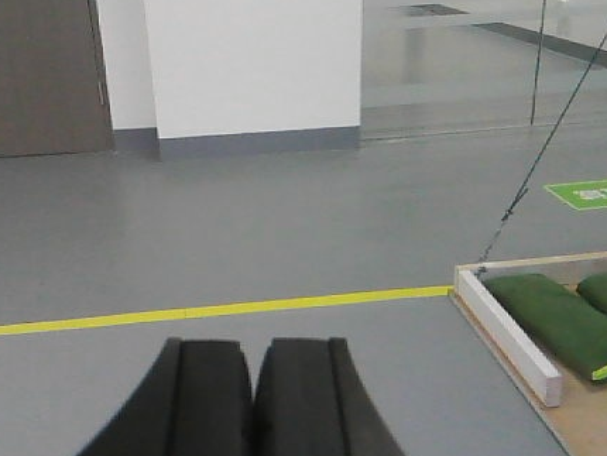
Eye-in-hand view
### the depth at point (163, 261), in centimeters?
Depth: 220.5 cm.

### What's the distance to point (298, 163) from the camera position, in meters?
Somewhere near 3.062 m.

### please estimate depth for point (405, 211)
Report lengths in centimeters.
Estimated at 253.5 cm.

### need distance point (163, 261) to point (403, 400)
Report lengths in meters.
About 0.964 m apart.

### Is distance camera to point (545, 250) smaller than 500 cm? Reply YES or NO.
YES

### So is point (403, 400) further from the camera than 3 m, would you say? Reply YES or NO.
NO

